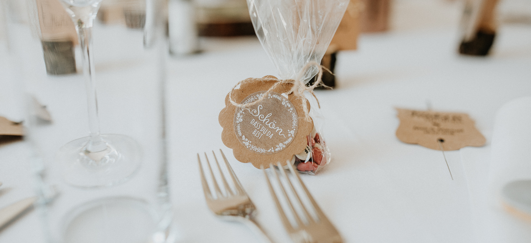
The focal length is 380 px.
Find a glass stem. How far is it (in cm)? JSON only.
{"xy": [90, 87], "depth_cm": 24.8}
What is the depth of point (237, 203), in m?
0.241
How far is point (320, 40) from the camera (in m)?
0.297
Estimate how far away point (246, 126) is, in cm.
29.1
